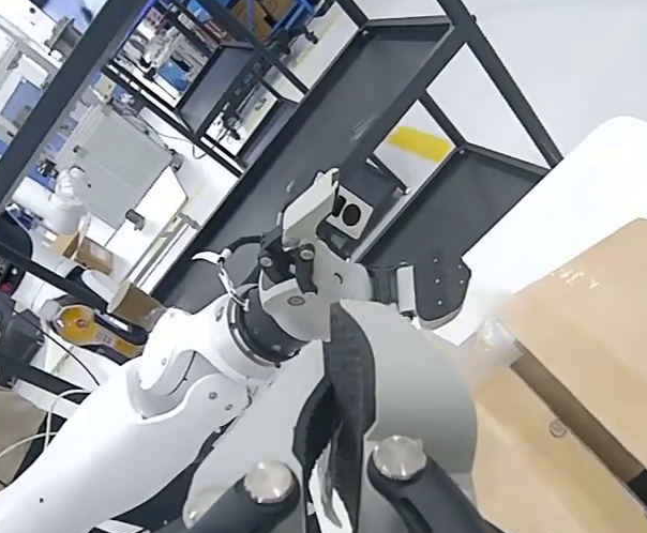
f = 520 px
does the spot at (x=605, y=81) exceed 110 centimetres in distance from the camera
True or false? true
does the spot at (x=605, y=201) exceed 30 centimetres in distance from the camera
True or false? true
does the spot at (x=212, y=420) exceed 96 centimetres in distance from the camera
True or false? false
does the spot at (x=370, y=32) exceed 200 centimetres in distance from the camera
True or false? false
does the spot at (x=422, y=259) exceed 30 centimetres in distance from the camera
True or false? true
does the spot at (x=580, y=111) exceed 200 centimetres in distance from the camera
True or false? false
